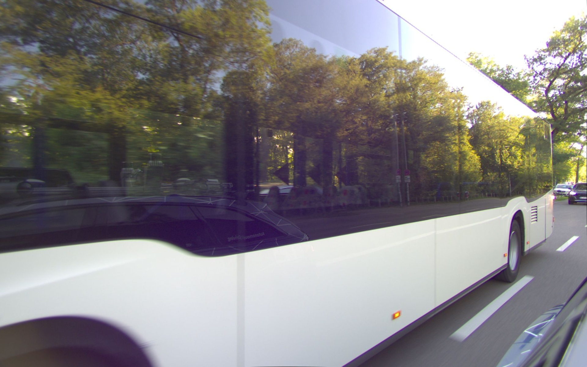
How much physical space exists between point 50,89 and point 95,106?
63 cm

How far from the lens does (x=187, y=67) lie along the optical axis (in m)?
1.21

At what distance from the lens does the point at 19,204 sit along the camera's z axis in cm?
248

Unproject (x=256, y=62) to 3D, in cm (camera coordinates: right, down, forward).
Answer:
(-16, -54, 145)

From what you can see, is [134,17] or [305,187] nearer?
[134,17]

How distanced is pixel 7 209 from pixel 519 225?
21.3 feet

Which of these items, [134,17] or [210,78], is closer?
[134,17]

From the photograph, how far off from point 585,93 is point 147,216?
37722 millimetres

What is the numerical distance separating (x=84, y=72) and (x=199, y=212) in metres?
1.84

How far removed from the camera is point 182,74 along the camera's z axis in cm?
116

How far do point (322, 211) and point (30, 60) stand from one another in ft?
12.4

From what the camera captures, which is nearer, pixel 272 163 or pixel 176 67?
pixel 176 67

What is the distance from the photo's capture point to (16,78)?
2666 millimetres

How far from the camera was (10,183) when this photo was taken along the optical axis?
8.74ft

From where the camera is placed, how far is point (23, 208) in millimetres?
2499

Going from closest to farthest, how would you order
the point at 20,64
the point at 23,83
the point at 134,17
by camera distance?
the point at 134,17 < the point at 20,64 < the point at 23,83

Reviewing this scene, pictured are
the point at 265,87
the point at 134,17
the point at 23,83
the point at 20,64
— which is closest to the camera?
the point at 134,17

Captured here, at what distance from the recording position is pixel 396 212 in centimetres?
588

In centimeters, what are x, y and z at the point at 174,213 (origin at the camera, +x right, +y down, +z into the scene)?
(-136, 38, 360)

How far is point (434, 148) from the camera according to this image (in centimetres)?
819

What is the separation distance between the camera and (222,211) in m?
4.05

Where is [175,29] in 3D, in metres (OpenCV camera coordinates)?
(-0.45, -0.57, 1.19)

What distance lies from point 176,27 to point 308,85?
0.75 metres
